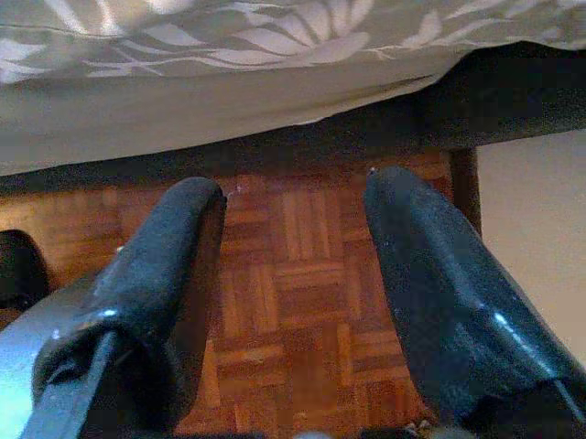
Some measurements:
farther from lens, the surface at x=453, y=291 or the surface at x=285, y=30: the surface at x=285, y=30
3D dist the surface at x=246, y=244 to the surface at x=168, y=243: 70.6 centimeters
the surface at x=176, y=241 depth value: 6.4 centimeters
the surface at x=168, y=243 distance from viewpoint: 6.3 centimeters
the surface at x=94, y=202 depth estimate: 66.6 centimeters
